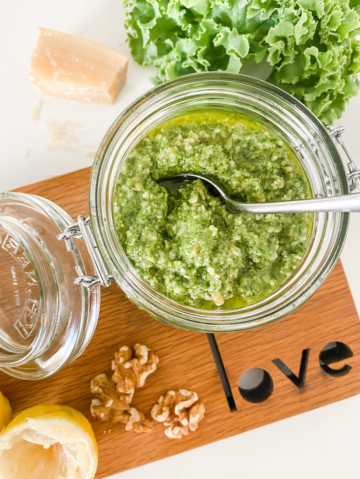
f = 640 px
> Roughly how long would you say the parmesan cheese wedge seen at (76, 68) is?
The length of the parmesan cheese wedge seen at (76, 68) is about 1.9 in.
> Can the hand, opened 5 in, get around the green kale pesto seen at (201, 219)? True or false?
True
> I'd like to know the width of the jar rim seen at (134, 133).
A gripper closing on the jar rim seen at (134, 133) needs an opening of about 4.2 in.
